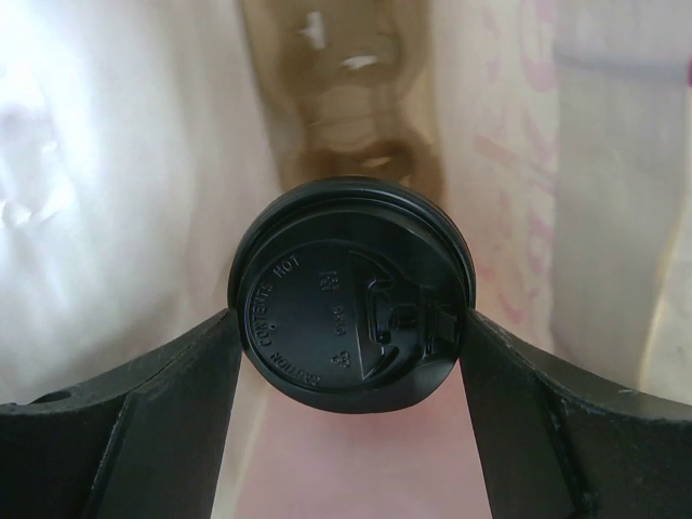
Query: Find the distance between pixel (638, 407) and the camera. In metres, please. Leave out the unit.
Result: 0.063
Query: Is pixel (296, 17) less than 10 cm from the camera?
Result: No.
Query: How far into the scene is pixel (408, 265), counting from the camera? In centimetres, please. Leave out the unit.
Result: 13.6
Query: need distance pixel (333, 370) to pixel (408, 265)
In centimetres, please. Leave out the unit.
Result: 4.7
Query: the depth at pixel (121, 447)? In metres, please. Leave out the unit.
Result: 0.069
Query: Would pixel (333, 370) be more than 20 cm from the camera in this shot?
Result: No.
